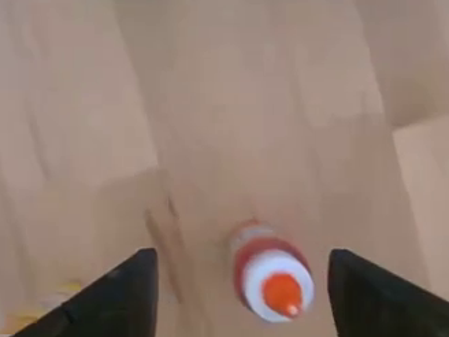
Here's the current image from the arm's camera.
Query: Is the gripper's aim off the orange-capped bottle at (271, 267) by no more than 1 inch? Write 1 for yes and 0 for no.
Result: 0
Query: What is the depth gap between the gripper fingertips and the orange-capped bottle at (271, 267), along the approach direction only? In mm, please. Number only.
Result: 62
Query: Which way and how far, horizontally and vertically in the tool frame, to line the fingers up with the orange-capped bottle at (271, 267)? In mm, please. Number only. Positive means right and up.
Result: (13, -33)
